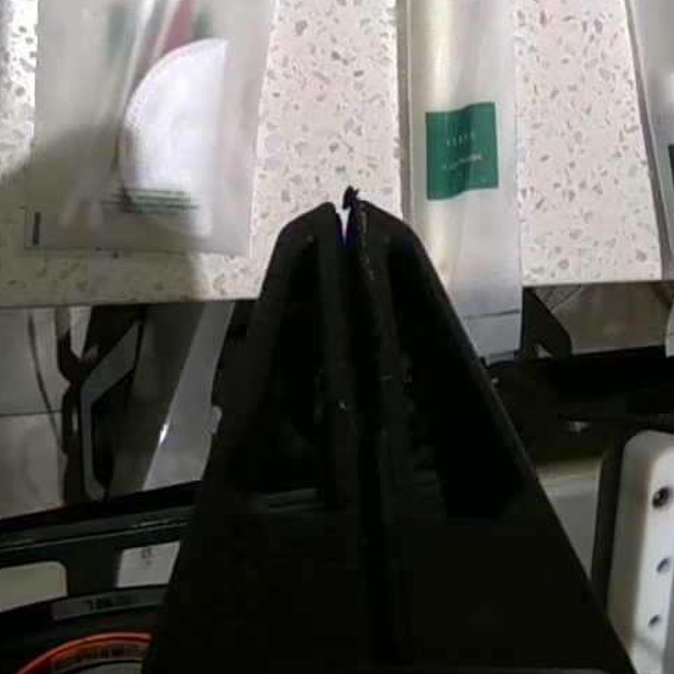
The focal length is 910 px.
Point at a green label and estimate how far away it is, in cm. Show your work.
Pixel: (457, 131)
Edges: (458, 110), (462, 191)
Size in pixels = √((462 - 458)² + (191 - 110)²) = 81 px
Actual size ≈ 2.6 cm
Distance from the camera = focal length · actual size / size in pixels = 910 · 2.6 / 81 = 29.2 cm
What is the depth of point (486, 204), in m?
0.300
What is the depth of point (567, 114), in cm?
31.2
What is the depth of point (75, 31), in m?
0.255
